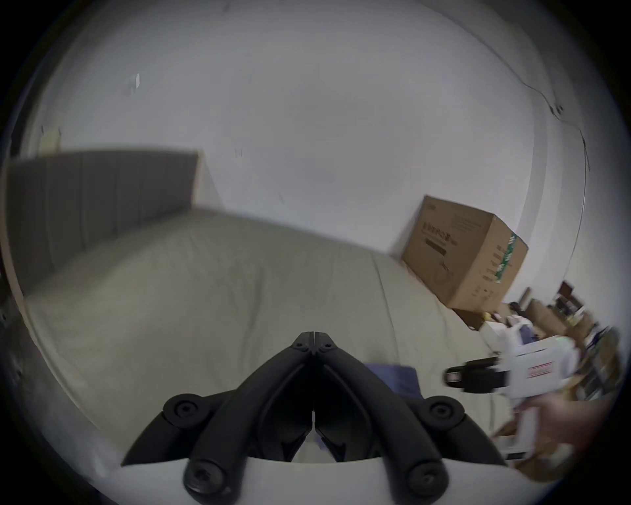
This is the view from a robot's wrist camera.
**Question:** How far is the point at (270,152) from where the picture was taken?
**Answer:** 99.3cm

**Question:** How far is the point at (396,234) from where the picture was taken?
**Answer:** 123.0cm

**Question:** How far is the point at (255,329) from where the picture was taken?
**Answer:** 35.9cm

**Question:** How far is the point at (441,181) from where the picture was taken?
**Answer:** 108.6cm

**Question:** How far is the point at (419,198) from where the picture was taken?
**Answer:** 113.3cm

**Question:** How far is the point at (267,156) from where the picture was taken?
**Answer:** 100.2cm

